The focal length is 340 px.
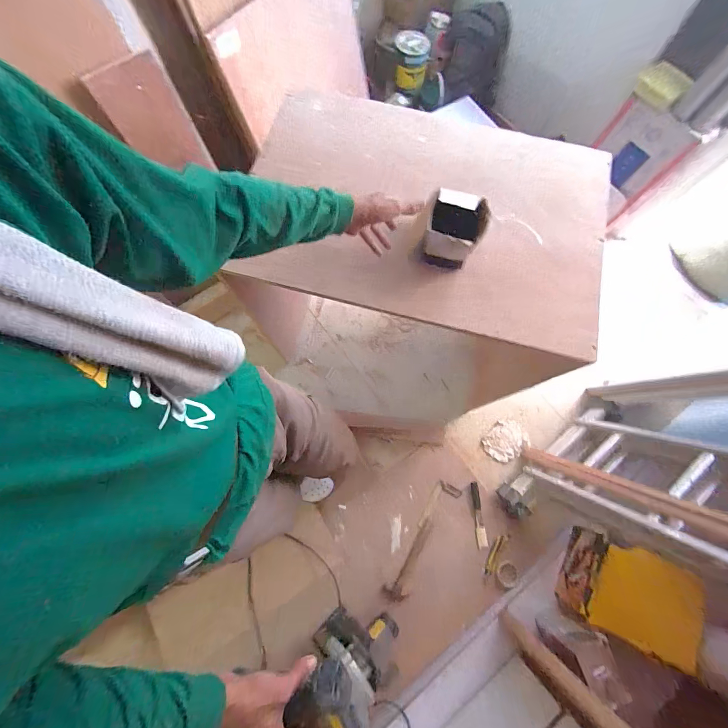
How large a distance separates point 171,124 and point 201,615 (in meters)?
1.895

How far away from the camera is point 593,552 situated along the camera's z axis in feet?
3.879

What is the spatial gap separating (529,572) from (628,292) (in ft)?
4.873

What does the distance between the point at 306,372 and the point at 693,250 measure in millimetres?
2118

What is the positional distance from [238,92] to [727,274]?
2.328m

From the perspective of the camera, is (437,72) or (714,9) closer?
(714,9)

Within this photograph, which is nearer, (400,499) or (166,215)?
(166,215)

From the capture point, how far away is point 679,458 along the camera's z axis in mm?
1093

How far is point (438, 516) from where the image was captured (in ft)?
4.663

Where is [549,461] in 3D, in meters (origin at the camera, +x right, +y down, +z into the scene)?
(0.743, 0.389, 1.356)

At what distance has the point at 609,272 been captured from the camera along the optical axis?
1.829 m

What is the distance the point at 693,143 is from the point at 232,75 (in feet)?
5.592

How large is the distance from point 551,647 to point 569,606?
15.1 cm

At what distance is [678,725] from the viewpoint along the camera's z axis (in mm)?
951

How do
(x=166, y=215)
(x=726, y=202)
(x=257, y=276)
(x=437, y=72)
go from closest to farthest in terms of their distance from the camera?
(x=166, y=215) → (x=257, y=276) → (x=726, y=202) → (x=437, y=72)

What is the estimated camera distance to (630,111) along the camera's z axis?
124.7 cm

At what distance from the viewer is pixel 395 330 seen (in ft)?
5.274

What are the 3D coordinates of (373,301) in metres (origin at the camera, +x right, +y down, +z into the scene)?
(0.024, -0.143, 0.774)

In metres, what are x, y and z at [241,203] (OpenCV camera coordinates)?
(-0.155, -0.203, 0.427)

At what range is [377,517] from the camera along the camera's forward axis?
1422 millimetres

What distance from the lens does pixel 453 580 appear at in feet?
4.335

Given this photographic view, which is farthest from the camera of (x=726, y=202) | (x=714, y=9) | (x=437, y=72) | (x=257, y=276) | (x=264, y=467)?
(x=437, y=72)

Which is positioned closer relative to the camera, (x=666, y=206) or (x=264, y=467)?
(x=264, y=467)
